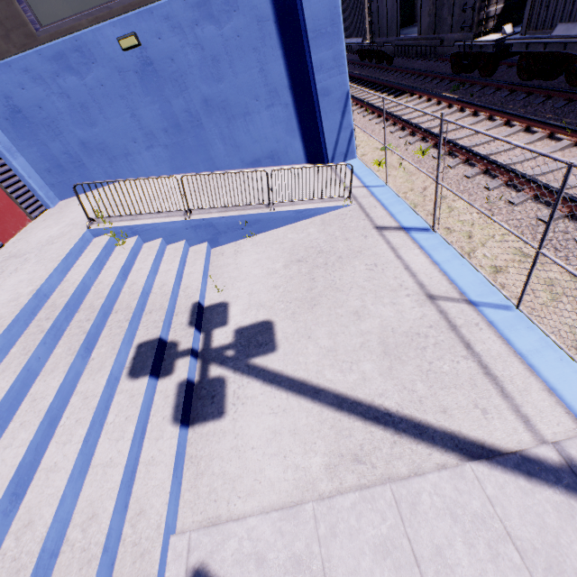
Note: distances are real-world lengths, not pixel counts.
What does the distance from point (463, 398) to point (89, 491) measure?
4.52 meters

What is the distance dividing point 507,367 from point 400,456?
176cm

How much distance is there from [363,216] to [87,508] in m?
6.91

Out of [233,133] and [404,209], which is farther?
[233,133]

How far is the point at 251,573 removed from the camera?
273cm

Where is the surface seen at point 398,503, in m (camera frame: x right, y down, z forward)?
(1.07, 2.11, 2.83)

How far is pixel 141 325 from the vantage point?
5.33 metres

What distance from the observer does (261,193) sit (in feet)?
27.1

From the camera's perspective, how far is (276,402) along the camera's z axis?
405 cm

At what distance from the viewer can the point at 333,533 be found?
279 centimetres

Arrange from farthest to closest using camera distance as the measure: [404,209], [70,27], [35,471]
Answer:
1. [70,27]
2. [404,209]
3. [35,471]

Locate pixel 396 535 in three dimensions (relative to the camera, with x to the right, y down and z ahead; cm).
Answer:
(100, 228, 267)

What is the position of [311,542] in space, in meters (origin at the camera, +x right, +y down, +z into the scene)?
(0.22, 2.45, 2.79)

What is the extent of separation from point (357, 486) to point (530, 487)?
1.58 m

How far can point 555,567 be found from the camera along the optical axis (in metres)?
2.29

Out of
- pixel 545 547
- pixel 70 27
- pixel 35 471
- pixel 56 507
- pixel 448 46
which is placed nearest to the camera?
pixel 545 547

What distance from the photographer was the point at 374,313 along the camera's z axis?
4738 millimetres

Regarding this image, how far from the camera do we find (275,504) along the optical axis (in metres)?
3.18

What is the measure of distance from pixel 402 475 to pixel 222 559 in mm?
2011

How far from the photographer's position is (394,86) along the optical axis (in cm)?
1452

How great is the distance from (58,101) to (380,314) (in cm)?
1033

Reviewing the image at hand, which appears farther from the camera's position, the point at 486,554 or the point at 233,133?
the point at 233,133

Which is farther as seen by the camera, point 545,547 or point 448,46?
point 448,46
